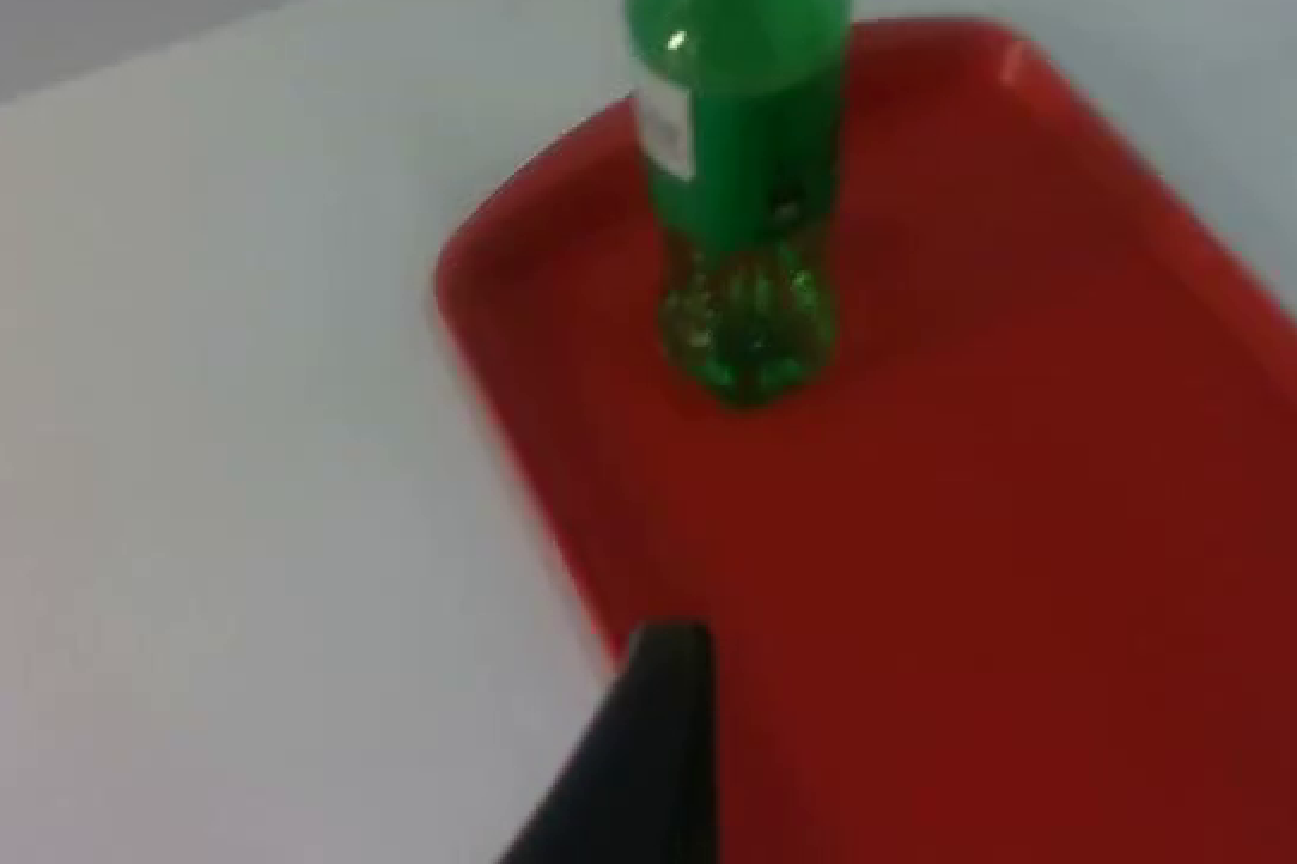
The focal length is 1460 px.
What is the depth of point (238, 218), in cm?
58.0
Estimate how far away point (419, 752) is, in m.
0.448
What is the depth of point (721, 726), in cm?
44.5
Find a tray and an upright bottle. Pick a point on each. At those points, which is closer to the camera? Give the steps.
Tray: pixel (1101, 556), depth ≈ 47.1 cm
Upright bottle: pixel (735, 123), depth ≈ 38.4 cm
Depths: 38.4 < 47.1
Closer to the camera: upright bottle
